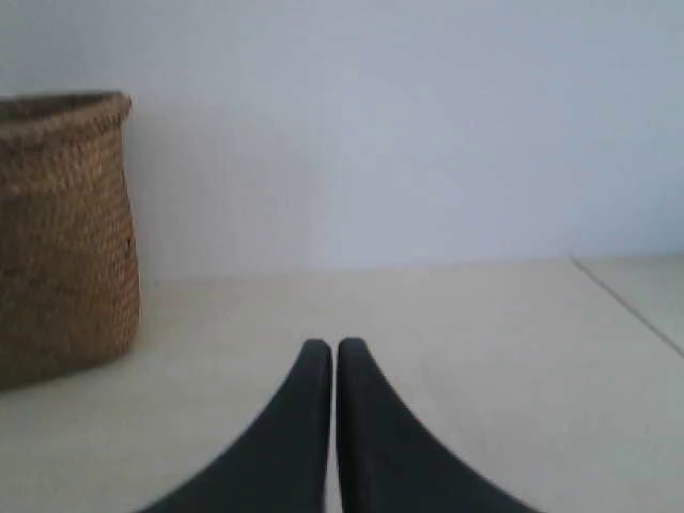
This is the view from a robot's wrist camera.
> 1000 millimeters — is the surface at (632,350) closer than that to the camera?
Yes.
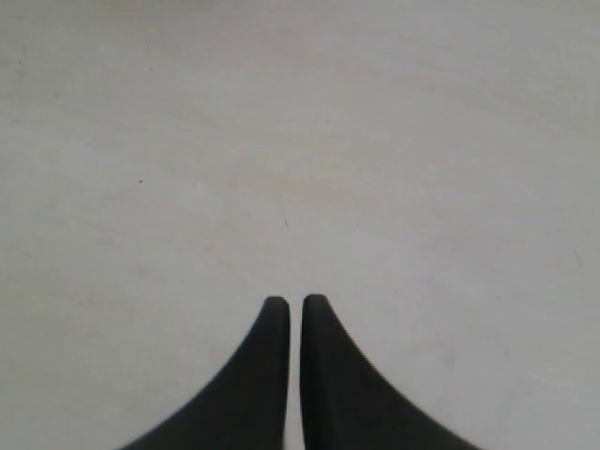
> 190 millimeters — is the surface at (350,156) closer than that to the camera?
No.
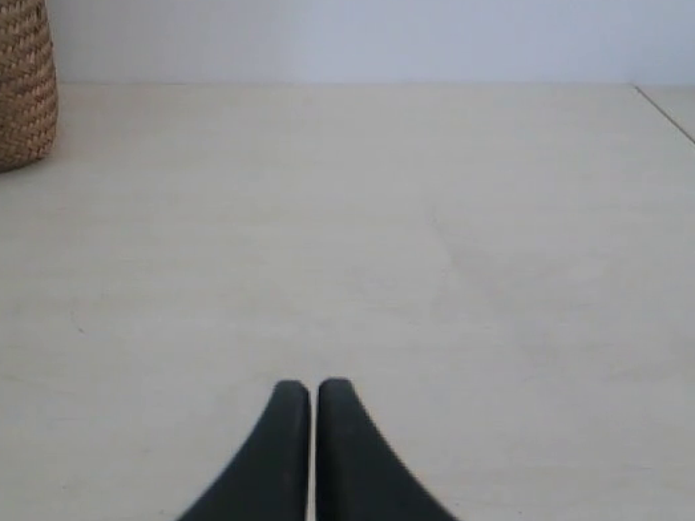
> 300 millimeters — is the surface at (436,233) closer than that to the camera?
No.
